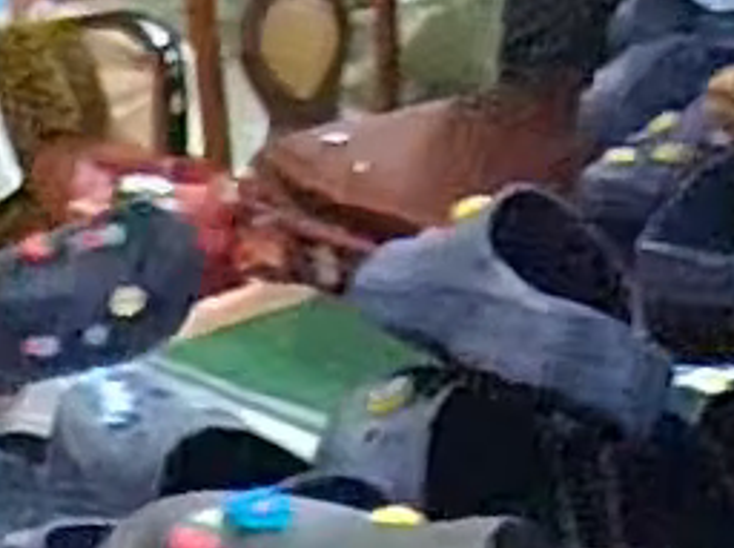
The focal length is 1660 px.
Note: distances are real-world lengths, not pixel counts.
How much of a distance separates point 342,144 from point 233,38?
2.369 feet

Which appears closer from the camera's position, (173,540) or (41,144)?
(173,540)

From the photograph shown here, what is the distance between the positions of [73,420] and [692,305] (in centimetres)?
48.9

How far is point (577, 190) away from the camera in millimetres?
1288

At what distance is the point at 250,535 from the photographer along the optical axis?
2.060ft

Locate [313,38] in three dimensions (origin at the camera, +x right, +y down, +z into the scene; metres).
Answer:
(-0.069, -0.305, 2.187)

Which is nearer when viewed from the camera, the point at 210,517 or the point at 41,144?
the point at 210,517

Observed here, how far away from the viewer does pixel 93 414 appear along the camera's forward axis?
859 millimetres

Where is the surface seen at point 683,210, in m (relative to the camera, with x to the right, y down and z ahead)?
(0.225, -0.044, 1.198)

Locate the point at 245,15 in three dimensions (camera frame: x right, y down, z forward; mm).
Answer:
(-153, -322, 2107)

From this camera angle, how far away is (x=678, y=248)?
1.169 meters

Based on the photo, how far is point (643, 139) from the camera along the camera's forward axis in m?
1.315

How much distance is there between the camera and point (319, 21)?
7.192 feet

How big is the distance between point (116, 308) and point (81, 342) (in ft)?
0.123

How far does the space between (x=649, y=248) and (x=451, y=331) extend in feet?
1.351

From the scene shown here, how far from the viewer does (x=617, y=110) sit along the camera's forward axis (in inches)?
54.40

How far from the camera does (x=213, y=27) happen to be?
2.085 m

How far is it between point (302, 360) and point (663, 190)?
29.2 cm

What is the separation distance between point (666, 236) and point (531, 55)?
59.5 centimetres

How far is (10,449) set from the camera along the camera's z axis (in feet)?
3.271
